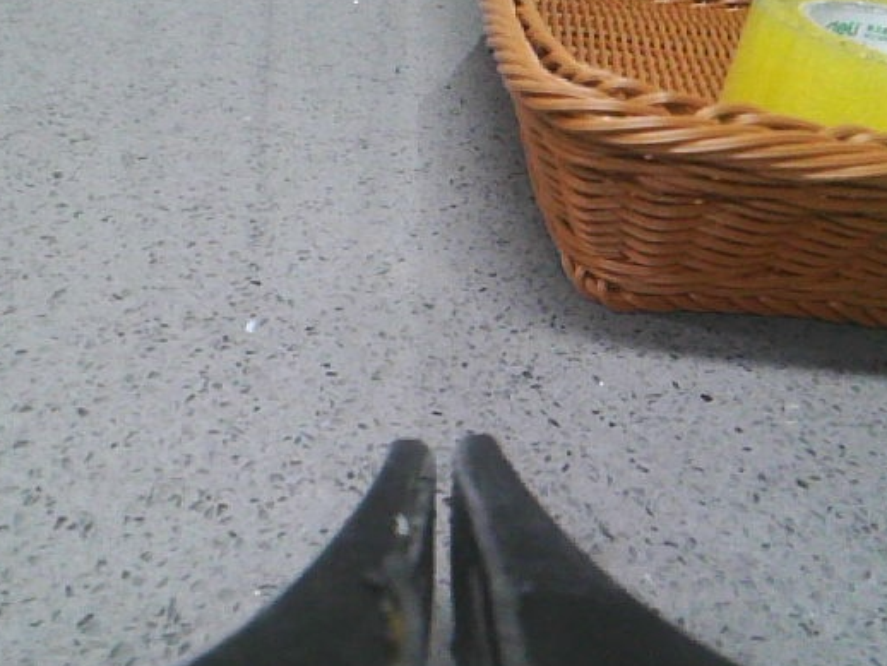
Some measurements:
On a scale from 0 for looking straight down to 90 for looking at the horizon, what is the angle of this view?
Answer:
52 deg
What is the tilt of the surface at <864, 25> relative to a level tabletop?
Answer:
79 deg
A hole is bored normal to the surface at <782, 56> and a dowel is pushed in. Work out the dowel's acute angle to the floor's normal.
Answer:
86 deg
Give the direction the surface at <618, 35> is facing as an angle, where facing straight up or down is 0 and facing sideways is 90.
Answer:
1 deg
